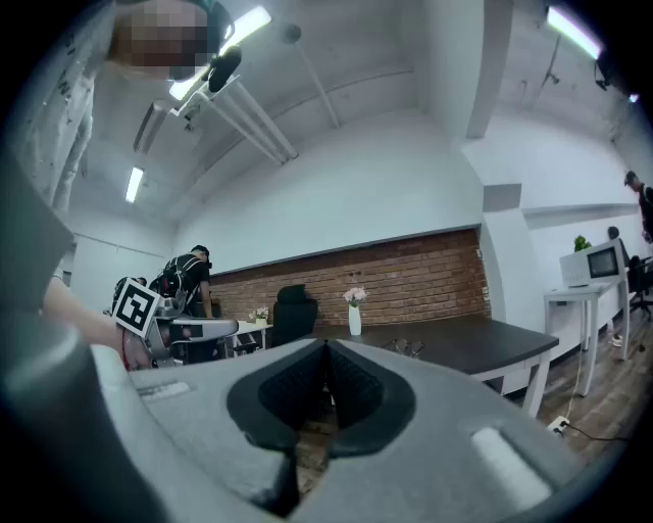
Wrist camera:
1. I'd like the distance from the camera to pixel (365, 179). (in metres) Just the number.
1.352
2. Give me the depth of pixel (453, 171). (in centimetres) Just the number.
103.5
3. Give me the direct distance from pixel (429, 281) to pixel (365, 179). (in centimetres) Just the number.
108.7
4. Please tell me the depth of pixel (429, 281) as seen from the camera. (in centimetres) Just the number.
112.2
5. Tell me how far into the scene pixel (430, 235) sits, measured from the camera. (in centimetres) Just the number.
117.6
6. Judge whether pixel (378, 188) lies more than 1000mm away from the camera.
Yes
